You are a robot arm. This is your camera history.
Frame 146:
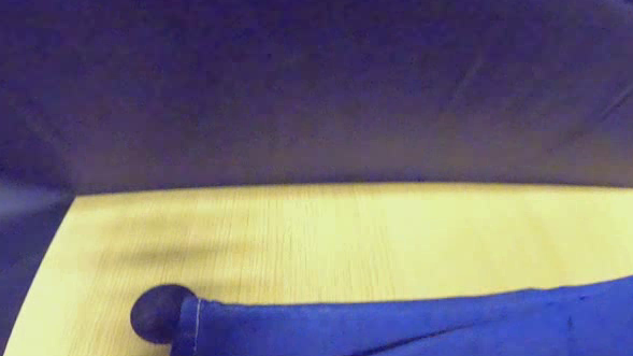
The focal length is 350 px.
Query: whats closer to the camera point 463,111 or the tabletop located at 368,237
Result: Point 463,111
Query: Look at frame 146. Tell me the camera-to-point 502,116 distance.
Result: Approx. 23.8 cm
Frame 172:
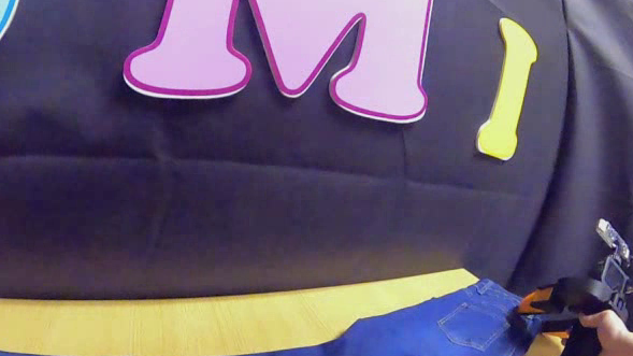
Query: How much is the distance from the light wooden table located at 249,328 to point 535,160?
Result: Approx. 68.6 cm
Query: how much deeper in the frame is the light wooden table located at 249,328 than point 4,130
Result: Approx. 20.2 cm
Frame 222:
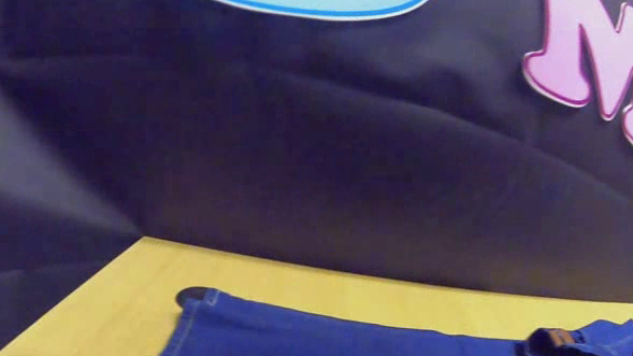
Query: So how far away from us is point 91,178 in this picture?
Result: Approx. 38.1 cm
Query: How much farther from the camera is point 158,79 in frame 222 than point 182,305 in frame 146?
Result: 10.7 cm
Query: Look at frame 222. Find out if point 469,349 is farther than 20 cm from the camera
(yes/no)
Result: Yes
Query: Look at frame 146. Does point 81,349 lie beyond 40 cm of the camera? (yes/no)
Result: No
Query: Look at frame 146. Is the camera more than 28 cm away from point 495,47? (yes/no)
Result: No
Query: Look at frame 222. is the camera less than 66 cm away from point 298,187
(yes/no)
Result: Yes
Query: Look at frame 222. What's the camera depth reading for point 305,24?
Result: Approx. 30.2 cm
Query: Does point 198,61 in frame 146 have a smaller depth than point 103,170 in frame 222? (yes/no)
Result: Yes
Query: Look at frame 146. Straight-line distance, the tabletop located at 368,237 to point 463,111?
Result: Approx. 14.4 cm
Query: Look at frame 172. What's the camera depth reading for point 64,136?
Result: Approx. 26.3 cm
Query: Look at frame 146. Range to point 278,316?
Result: Approx. 22.1 cm
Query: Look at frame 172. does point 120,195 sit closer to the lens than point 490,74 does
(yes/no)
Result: Yes
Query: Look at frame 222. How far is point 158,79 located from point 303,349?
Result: Approx. 34.4 cm
